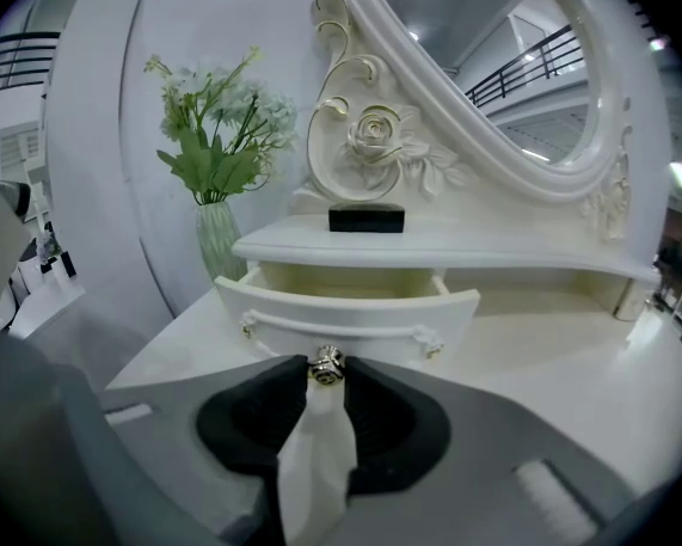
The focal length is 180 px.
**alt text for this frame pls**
A gripper with black fingertips holds a metal knob in front of an ornate white vanity with an open drawer.

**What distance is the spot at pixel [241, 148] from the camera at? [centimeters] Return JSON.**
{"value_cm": 16.4}

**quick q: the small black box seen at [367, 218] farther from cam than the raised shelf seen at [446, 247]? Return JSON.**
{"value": true}

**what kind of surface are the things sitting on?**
They're on a glossy white vanity with carved, gold-trimmed decoration, in a large indoor space.

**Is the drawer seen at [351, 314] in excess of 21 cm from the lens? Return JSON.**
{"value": false}

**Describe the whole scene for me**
A gripper with black fingertips is closed on a shiny metal knob at the front of a white vanity. Behind it, a small drawer is pulled open under a shelf with a black block on top, and a pale green vase of white flowers stands to the left. A large mirror in a carved white frame reflects a black railing and ceiling lights.

